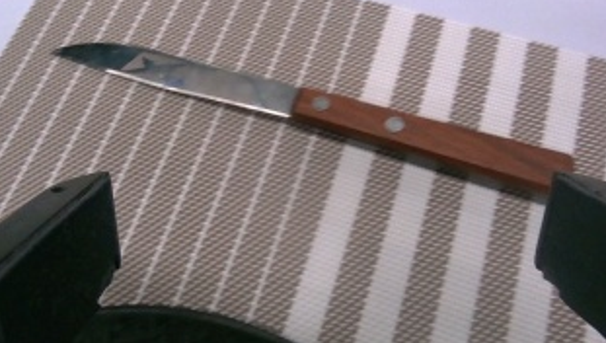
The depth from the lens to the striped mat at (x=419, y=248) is 146 millimeters.
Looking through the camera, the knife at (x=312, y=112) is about 151 millimeters away.
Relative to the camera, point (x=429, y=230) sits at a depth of 148 millimeters.
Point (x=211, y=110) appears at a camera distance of 163 millimeters.
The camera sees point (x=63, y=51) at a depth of 173 millimeters.
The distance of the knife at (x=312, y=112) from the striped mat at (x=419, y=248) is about 60 millimeters.
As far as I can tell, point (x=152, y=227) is 149 millimeters from the camera.
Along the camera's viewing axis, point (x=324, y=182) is 154 millimeters out.
